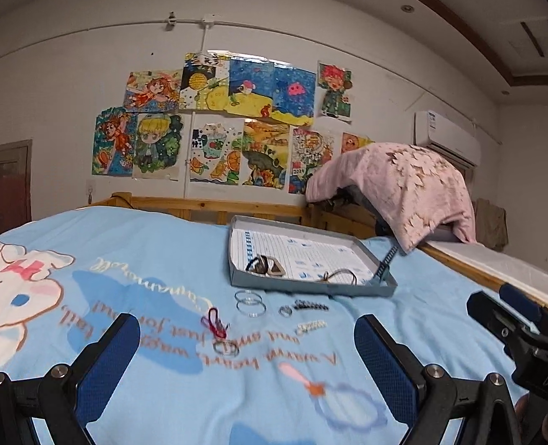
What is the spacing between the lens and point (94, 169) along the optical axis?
113.4 cm

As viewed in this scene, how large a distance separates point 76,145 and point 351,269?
4.788ft

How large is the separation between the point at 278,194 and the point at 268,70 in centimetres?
72.2

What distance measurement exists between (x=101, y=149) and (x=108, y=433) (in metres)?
1.408

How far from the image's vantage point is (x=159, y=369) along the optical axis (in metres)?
0.194

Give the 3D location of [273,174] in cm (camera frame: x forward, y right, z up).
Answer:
(140.7, -0.1, 26.4)

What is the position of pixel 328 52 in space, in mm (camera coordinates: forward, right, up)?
(1349, 365, 1072)

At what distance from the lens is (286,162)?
1.414 m

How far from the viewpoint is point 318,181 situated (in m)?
1.299

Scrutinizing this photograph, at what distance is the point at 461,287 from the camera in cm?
45.3

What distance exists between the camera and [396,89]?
152.1 cm

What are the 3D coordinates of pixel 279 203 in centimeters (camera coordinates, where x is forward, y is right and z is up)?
(144.8, 3.2, 10.5)

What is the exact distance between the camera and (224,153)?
131.6 cm

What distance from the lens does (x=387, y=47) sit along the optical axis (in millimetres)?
1446

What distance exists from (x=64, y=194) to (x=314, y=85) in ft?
5.174

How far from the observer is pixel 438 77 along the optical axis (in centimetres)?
161.4

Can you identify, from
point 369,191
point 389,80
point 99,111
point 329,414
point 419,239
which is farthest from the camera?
point 389,80

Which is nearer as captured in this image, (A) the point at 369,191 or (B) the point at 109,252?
(B) the point at 109,252

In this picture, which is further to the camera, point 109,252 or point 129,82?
point 129,82

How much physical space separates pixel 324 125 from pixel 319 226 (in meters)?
0.594

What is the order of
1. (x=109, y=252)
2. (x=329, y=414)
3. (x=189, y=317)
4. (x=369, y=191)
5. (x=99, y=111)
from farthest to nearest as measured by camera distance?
(x=99, y=111) > (x=369, y=191) > (x=109, y=252) > (x=189, y=317) > (x=329, y=414)

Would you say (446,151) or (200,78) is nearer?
(200,78)

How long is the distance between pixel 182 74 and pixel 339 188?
1.005 m
